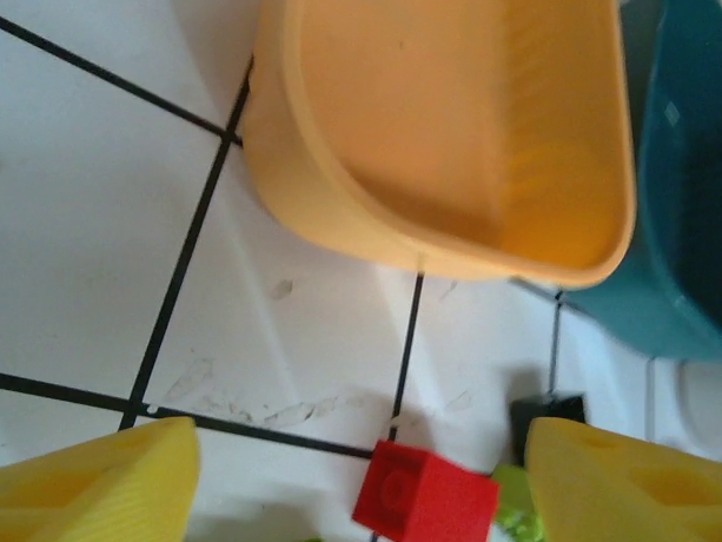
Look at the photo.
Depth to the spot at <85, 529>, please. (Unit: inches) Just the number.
2.2
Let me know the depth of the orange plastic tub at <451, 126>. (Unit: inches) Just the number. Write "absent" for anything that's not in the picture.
9.3
